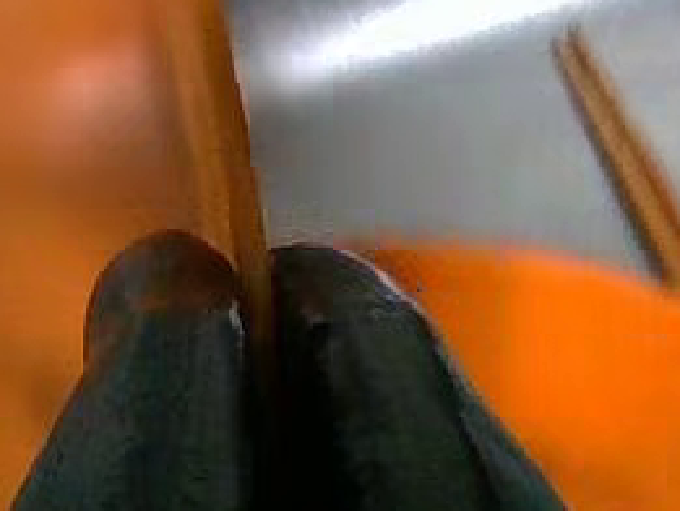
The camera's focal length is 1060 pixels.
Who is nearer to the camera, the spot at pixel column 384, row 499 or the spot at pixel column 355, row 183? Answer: the spot at pixel column 384, row 499
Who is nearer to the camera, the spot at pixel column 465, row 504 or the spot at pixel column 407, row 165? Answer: the spot at pixel column 465, row 504
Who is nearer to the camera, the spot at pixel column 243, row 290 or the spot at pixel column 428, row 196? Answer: the spot at pixel column 243, row 290
